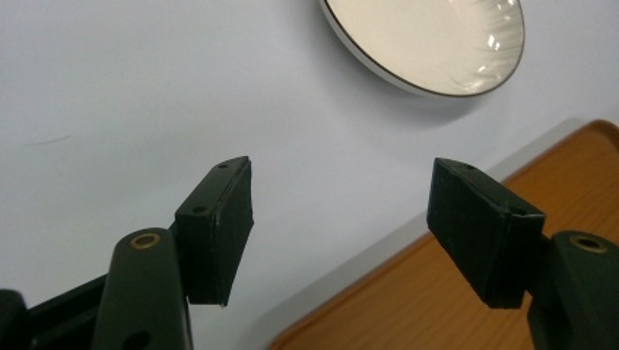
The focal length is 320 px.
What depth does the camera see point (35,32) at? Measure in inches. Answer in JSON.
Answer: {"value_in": 6.9}
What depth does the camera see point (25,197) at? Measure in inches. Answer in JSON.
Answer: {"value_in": 6.1}
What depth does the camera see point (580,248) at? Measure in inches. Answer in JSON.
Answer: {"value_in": 2.5}
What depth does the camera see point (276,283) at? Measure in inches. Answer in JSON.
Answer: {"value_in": 7.0}
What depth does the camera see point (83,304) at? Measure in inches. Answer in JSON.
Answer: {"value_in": 2.5}
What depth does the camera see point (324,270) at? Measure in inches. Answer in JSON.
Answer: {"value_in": 7.4}
